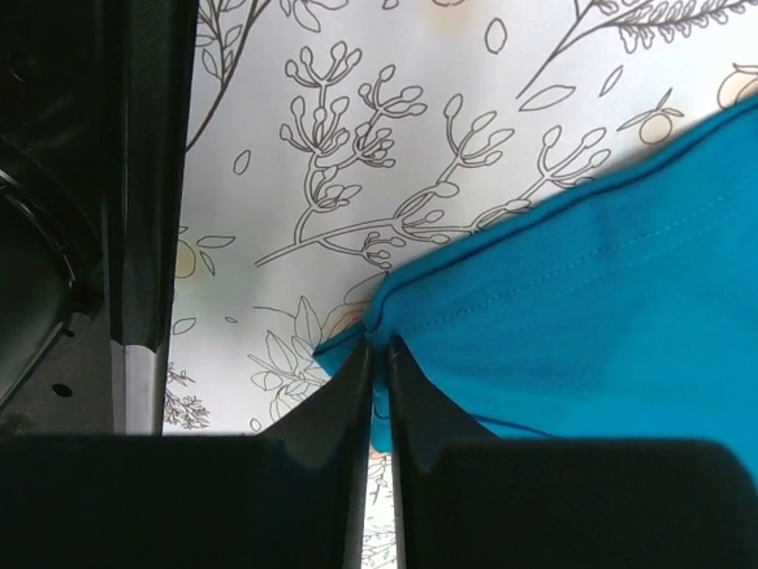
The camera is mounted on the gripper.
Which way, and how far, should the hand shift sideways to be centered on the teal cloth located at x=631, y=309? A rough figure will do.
right: 3 in
